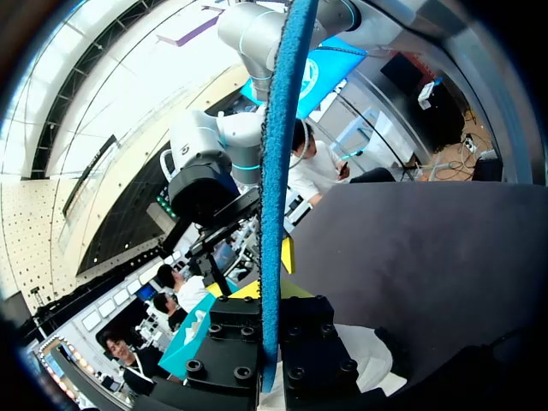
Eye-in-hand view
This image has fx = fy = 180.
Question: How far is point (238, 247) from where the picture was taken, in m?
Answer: Approximately 2.360 metres.

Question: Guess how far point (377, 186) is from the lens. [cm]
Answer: Approximately 50.3 centimetres.

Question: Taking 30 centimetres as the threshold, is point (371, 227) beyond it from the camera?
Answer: Yep.

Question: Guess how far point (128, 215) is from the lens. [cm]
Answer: Approximately 517.6 centimetres.

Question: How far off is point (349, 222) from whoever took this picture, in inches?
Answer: Approximately 19.9 inches.

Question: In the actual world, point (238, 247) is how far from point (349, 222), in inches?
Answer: Approximately 80.0 inches.

